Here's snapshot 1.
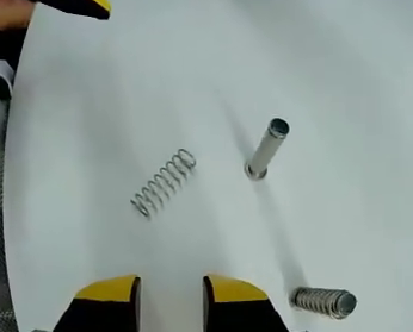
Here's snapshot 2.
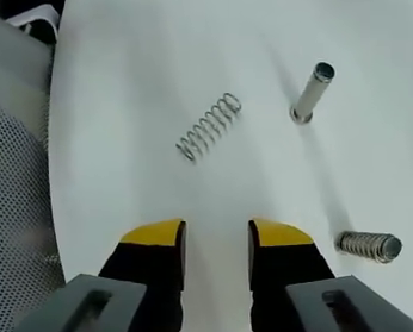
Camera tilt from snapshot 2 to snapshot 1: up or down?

up

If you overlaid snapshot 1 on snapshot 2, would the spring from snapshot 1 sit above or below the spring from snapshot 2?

below

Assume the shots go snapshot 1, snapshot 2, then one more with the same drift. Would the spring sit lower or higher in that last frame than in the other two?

higher

